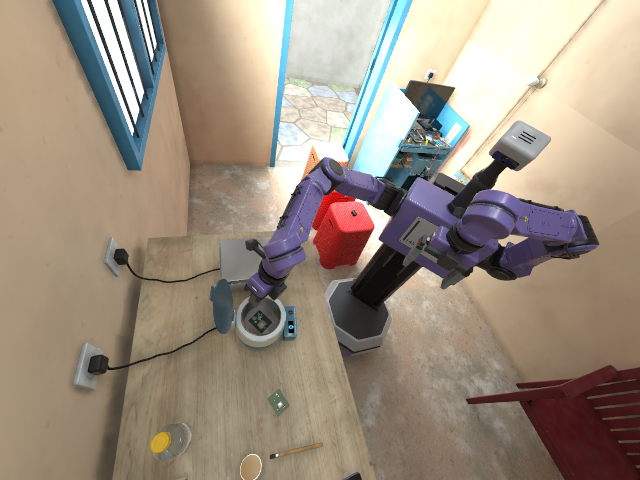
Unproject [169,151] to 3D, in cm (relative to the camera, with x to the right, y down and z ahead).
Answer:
(-93.7, -55.1, 156.0)

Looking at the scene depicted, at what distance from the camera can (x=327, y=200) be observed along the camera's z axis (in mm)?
2055

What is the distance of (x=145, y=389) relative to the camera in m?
0.676

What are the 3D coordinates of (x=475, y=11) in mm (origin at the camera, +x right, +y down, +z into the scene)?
(1234, -1813, 1987)

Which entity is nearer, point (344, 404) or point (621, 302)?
point (344, 404)

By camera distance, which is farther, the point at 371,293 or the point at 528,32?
the point at 528,32

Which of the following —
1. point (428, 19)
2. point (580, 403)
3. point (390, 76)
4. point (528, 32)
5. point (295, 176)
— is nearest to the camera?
point (580, 403)

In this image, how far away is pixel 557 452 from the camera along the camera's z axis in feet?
4.163

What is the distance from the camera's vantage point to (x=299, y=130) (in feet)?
10.706

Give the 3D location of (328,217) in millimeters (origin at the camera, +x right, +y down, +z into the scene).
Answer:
(65, -171, 1907)

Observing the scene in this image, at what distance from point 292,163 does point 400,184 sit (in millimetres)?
1200

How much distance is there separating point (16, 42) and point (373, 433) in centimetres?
200.6

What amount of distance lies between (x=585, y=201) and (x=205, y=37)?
8.697 ft

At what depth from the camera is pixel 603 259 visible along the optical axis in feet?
4.778

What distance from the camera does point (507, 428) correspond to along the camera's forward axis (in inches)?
66.28

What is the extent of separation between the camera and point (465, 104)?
7.257ft

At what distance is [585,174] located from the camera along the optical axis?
1505mm

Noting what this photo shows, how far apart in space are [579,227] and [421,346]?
63.64 inches

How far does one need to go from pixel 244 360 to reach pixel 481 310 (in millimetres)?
2196

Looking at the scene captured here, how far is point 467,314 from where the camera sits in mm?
2161

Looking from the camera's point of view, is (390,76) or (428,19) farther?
(390,76)

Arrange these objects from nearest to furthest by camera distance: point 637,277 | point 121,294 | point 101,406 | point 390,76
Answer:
1. point 101,406
2. point 121,294
3. point 637,277
4. point 390,76

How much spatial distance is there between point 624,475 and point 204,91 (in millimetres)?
3469
